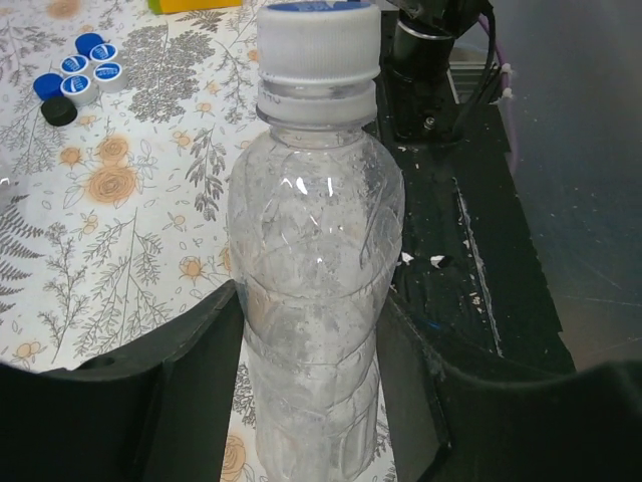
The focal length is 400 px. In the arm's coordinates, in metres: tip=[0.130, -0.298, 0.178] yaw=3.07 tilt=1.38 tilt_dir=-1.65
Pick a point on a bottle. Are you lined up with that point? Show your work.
Bottle: pixel (315, 210)
Where the gripper would land if lowered vertically: (309, 292)
Error right in the image ≈ 0.001 m
Error up in the image ≈ 0.001 m
Image right, in the arm's axes = (cos(yaw), sin(yaw)) = (cos(3.07), sin(3.07)) = (-0.997, 0.072)
Image up, in the arm's axes = (-sin(yaw), cos(yaw)) = (-0.072, -0.997)
Move = error right × image right + error up × image up = 0.001 × (-0.997, 0.072) + 0.001 × (-0.072, -0.997) = (-0.001, -0.001) m
Target = tip + move = (0.130, -0.298) + (-0.001, -0.001) = (0.129, -0.299) m
Length of the move = √((-0.001)² + (-0.001)²) = 0.001 m
Lined up (within 0.02 m)? 0.001 < 0.02, so yes
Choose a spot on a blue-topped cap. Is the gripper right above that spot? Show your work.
Blue-topped cap: pixel (47, 84)
Where the gripper would land if lowered vertically: (309, 292)
Error right in the image ≈ -0.268 m
Error up in the image ≈ 0.275 m
Image right, in the arm's axes = (cos(yaw), sin(yaw)) = (cos(3.07), sin(3.07)) = (-0.997, 0.072)
Image up, in the arm's axes = (-sin(yaw), cos(yaw)) = (-0.072, -0.997)
Move = error right × image right + error up × image up = -0.268 × (-0.997, 0.072) + 0.275 × (-0.072, -0.997) = (0.247, -0.293) m
Target = tip + move = (0.130, -0.298) + (0.247, -0.293) = (0.377, -0.591) m
Length of the move = √(0.247² + (-0.293)²) = 0.383 m
Lined up (within 0.02 m)? 0.383 ≥ 0.02, so no
